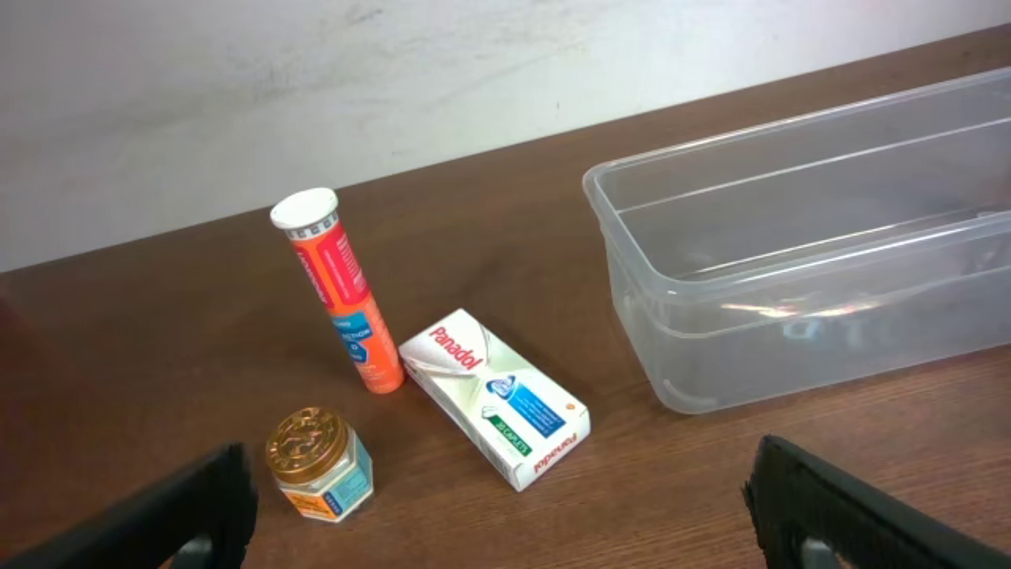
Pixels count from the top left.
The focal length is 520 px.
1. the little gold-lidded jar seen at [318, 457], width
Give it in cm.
Best guess: 5.8cm.
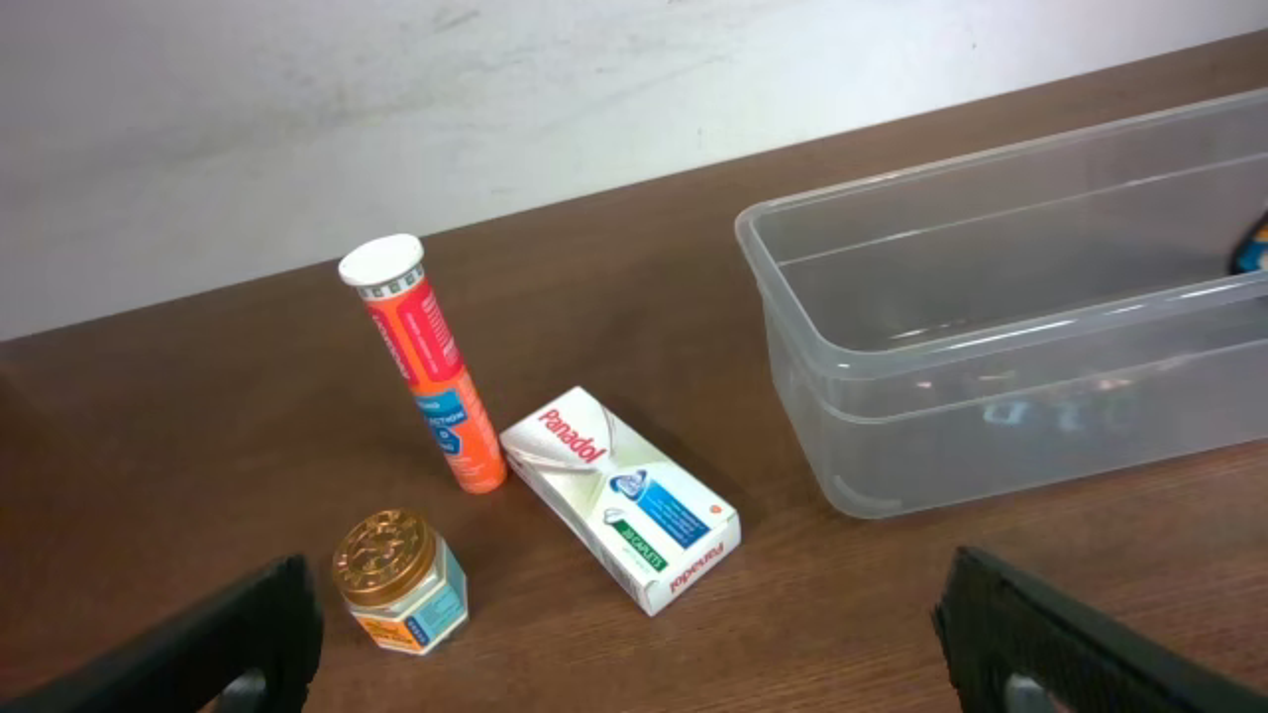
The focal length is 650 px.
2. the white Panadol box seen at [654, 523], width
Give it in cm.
Best guess: 5.1cm.
